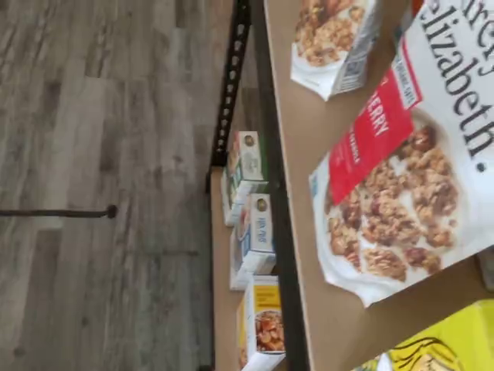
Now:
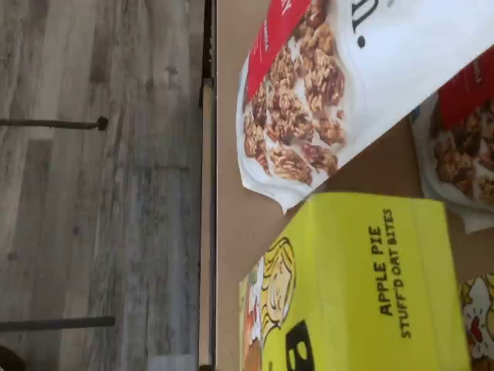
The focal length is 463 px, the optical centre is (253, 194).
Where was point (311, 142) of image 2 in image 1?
[415, 245]
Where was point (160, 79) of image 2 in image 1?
[167, 167]
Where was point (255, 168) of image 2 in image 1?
[342, 265]
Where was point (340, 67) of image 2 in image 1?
[453, 185]
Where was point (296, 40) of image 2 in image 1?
[400, 159]
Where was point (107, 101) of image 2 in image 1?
[116, 190]
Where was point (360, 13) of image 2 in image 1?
[477, 143]
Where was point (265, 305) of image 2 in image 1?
out of view
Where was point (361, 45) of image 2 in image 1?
[481, 170]
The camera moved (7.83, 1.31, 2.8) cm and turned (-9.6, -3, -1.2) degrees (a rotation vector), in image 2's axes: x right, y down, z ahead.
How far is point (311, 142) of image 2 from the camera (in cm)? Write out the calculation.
Same point in image 1: (415, 245)
Lens distortion: small
Corrected for the turn = (415, 245) rotated by (9.6, 3, 1.2) degrees = (442, 171)
Disparity in x = 442 - 311 = 131 px
Pixels from centre = 442 - 253 = 189 px
Depth = (focal length × move right - pixels from centre × move ahead) / disparity = (463 × 7.83 - 189 × 2.8) / 131 = (3625.29 - 529.2) / 131 = 3096.09 / 131 = 23.6 cm
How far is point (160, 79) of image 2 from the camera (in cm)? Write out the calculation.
Same point in image 1: (167, 167)
Lens distortion: small
Corrected for the turn = (167, 167) rotated by (9.6, 3, 1.2) degrees = (192, 87)
Disparity in x = 192 - 160 = 32 px
Pixels from centre = 192 - 253 = -61 px
Depth = (focal length × move right - pixels from centre × move ahead) / disparity = (463 × 7.83 - (-61) × 2.8) / 32 = (3625.29 - (-170.8)) / 32 = 3796.09 / 32 = 118.6 cm
